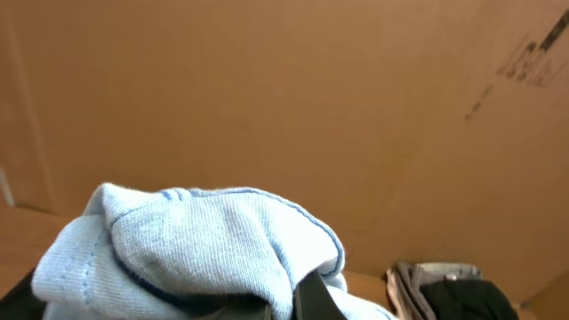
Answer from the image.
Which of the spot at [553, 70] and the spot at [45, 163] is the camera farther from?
The spot at [45, 163]
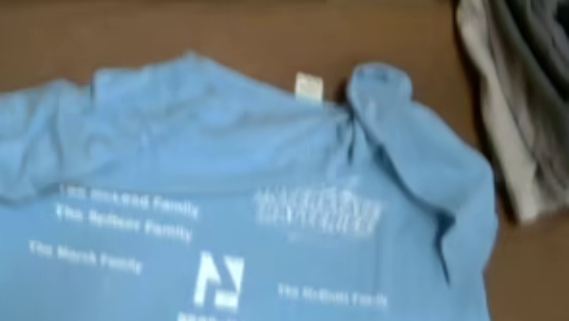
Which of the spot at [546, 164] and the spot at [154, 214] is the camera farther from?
The spot at [546, 164]
